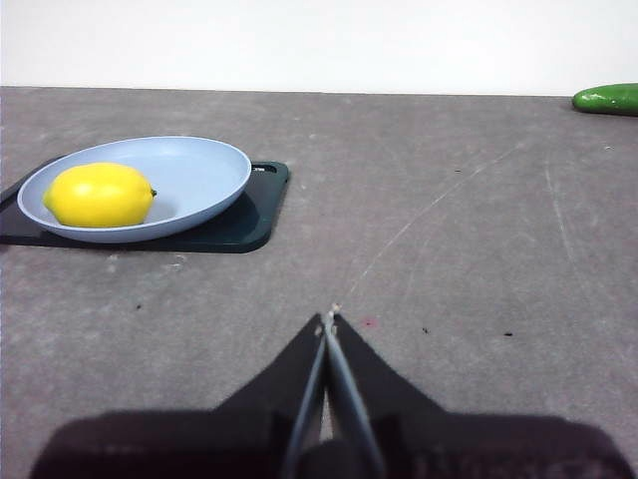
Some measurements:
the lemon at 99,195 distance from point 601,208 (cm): 43.2
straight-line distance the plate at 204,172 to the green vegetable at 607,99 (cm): 54.8
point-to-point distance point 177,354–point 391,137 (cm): 39.5
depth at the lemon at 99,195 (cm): 33.8
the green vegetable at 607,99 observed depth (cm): 61.9
